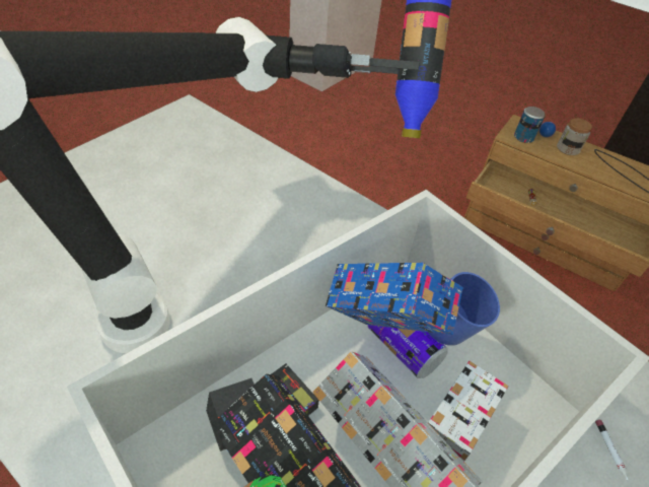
Checking: how far is the box near x=395, y=296 from the bottle near x=429, y=56? I need it in centimetres. Leave out the unit.
37.1
If you stretched a string from the pen near x=611, y=447 straight to the surface at x=93, y=359, how long would it be? I need it in centimetres. Leave out the unit.
78.9
Can you tell how far the pen near x=611, y=447 is from the camera? I need it in centimetres. Leave out the unit.
72.7
How far does the camera sit from the surface at x=137, y=358? I need it in centimetres. Leave out the unit.
59.5
the depth at the surface at x=533, y=318? I need it in centimetres. Leave out the unit.
76.0
What's the distance from my viewpoint to the box near x=395, y=296? I need it in centimetres. Leave out the unit.
63.7
For this image, determine the depth of the bottle near x=429, y=56. I need it in centimetres. Leave out the unit.
74.5
In this picture, how far from the camera is the surface at x=370, y=134? I need it in centimetres. Leave out the unit.
249.1
